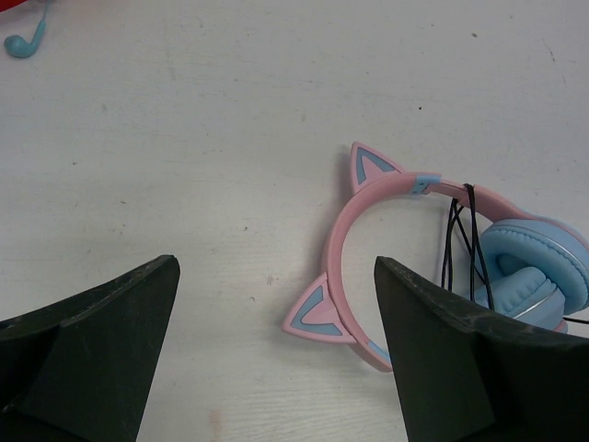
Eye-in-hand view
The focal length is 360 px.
the surface at (162, 224) camera distance ... 275 mm
camera-nearest of the surface at (524, 180) and the surface at (131, 153) ... The surface at (131, 153)
lens-to-surface at (431, 353) distance ... 91 mm
lens-to-surface at (225, 374) distance ... 257 mm
sensor-to-surface at (127, 413) distance ... 107 mm
depth at the surface at (86, 32) ... 303 mm
Euclidean the surface at (127, 413)–the surface at (225, 374) ... 158 mm
